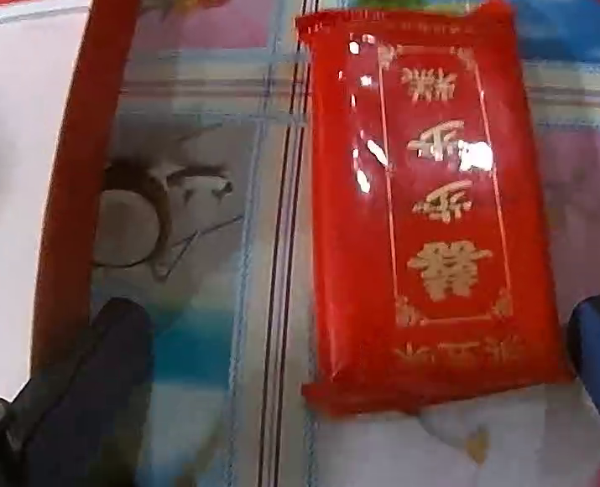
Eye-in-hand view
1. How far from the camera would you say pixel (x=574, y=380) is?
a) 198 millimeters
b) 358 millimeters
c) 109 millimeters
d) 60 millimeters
c) 109 millimeters
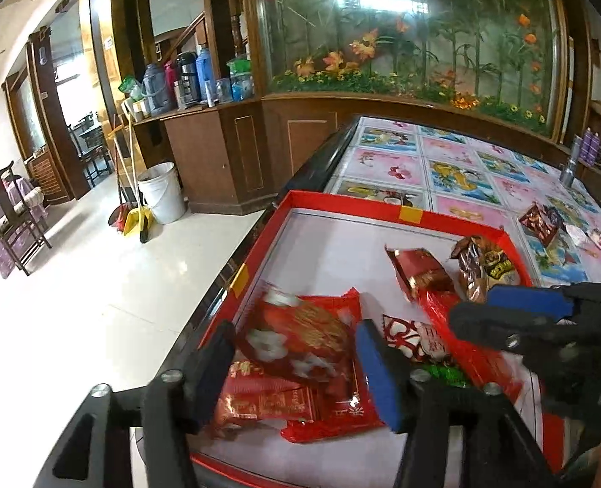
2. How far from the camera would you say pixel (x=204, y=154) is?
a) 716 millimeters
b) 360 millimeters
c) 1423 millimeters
c) 1423 millimeters
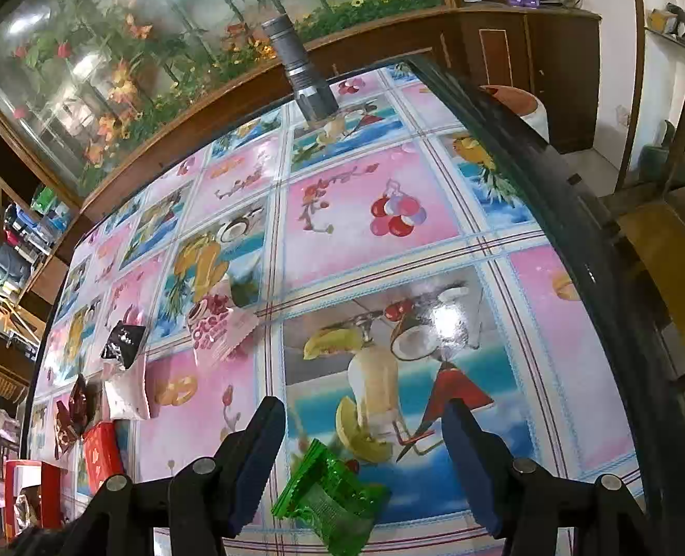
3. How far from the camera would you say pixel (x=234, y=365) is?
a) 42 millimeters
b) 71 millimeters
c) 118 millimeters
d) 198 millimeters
d) 198 millimeters
